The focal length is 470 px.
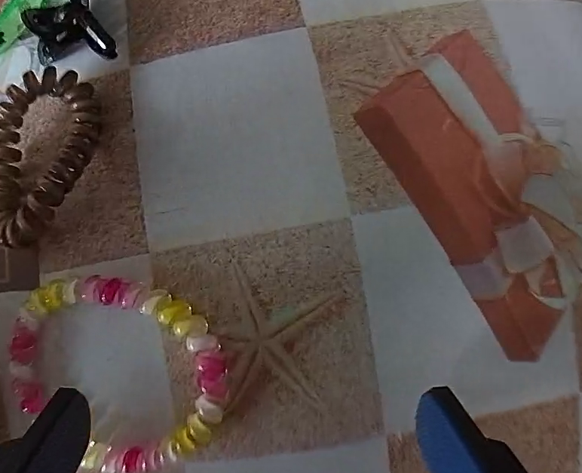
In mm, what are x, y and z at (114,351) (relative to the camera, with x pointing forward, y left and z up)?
(134, 55, -35)

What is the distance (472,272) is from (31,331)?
141mm

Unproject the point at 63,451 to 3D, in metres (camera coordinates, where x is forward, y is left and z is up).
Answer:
(0.086, 0.050, -0.047)

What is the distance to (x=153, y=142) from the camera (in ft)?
0.471

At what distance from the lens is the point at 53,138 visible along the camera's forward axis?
5.74 inches

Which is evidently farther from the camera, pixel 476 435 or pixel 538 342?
pixel 538 342

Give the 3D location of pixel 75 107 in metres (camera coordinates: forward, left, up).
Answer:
(0.136, 0.069, 0.043)

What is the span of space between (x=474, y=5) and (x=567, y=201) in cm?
7.4

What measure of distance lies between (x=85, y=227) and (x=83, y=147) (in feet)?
0.086

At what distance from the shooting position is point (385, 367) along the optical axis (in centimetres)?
13.1

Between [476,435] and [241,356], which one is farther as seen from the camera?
[241,356]

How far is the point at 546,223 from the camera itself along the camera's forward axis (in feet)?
0.425

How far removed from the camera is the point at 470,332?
0.129 meters

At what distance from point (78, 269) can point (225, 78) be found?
79mm

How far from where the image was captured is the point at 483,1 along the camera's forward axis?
14.1 centimetres

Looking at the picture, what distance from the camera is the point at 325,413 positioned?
13.0cm

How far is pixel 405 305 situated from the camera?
132mm

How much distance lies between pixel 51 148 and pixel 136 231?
46mm

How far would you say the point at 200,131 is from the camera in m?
0.144

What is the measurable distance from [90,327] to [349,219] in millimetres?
87
